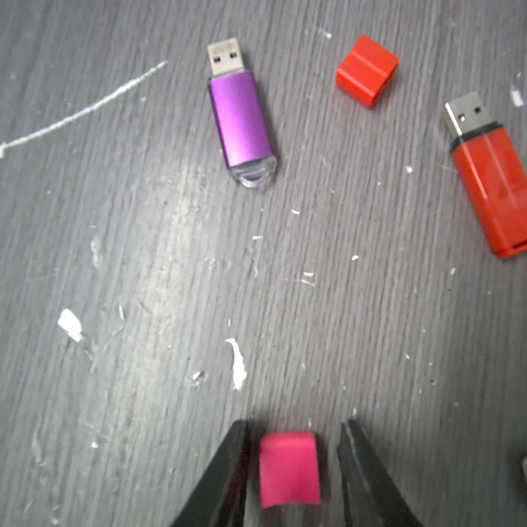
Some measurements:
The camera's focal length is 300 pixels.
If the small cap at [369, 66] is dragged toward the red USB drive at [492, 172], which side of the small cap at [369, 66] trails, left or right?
left
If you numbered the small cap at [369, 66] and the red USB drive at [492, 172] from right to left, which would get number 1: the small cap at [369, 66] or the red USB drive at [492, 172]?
the red USB drive
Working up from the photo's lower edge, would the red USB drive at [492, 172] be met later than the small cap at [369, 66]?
no
